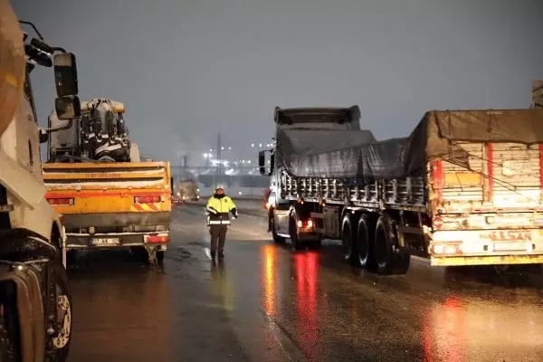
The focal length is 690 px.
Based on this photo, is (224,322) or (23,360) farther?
(224,322)

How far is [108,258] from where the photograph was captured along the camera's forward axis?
1633cm

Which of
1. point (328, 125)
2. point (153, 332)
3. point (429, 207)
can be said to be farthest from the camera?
point (328, 125)

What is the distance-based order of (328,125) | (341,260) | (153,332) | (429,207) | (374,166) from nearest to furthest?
(153,332)
(429,207)
(374,166)
(341,260)
(328,125)

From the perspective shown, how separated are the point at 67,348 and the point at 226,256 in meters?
10.3

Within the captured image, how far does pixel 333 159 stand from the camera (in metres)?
15.0

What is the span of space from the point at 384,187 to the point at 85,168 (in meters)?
5.68

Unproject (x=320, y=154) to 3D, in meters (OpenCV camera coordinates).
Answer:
(1.14, -0.61, 15.91)

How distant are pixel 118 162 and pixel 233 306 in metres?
5.89

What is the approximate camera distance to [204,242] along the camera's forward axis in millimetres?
20422

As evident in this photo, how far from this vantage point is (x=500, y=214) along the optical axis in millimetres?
10312

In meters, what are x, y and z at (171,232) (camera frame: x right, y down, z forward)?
(-3.65, 1.86, 25.20)

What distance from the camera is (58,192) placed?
13.1 meters

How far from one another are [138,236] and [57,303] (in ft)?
26.0

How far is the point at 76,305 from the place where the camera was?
9.71 m

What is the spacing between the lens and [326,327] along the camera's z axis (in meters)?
8.00

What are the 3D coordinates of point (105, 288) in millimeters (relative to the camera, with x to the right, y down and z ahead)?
(-2749, 1775, 11438)

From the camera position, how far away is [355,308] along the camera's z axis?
30.4ft

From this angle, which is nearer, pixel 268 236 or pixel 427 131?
pixel 427 131

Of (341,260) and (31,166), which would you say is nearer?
(31,166)

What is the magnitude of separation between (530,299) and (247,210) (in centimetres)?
3613

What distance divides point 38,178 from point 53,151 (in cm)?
1012

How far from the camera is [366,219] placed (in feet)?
43.3
